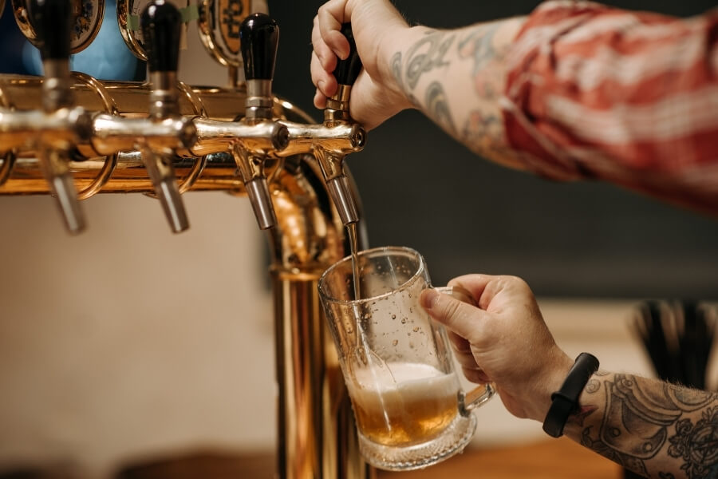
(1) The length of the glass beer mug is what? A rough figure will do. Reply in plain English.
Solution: around 16 centimeters
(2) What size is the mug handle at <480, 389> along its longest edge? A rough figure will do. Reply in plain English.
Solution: Somewhere around 9 centimeters.
